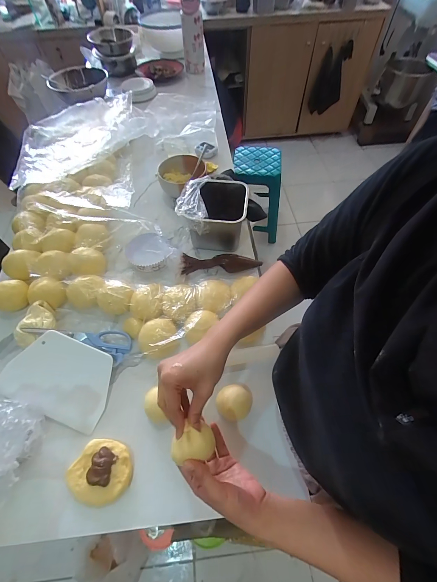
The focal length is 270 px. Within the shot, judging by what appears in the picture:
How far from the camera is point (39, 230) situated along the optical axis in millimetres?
612

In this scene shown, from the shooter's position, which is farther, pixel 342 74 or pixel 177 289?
pixel 342 74

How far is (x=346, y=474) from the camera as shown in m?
0.339

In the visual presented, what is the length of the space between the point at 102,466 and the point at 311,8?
7.251 ft

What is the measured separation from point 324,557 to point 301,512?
42 millimetres

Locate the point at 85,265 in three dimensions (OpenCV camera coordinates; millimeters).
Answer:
(-287, -55, 574)

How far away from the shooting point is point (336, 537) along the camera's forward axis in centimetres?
29.5

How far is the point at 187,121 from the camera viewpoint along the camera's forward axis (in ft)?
3.071

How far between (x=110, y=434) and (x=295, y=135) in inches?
93.42

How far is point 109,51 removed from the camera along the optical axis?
3.593ft

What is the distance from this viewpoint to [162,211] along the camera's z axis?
71.3 centimetres

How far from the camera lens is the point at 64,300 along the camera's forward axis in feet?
1.833

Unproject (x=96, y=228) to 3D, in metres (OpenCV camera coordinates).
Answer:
(-0.282, -0.146, 0.615)

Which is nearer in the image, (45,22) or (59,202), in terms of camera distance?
(59,202)

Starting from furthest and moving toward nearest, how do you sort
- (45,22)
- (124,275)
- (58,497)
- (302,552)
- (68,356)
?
(45,22)
(124,275)
(68,356)
(58,497)
(302,552)

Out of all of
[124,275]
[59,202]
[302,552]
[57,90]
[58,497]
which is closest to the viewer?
[302,552]

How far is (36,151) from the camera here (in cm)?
78.7

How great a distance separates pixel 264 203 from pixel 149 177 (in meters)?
1.105

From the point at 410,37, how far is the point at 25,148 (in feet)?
7.606

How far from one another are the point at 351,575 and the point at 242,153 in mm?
1580

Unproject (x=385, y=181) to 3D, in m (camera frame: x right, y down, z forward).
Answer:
(0.150, -0.099, 0.239)

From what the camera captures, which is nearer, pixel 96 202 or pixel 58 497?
pixel 58 497

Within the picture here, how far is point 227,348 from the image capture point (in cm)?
34.0
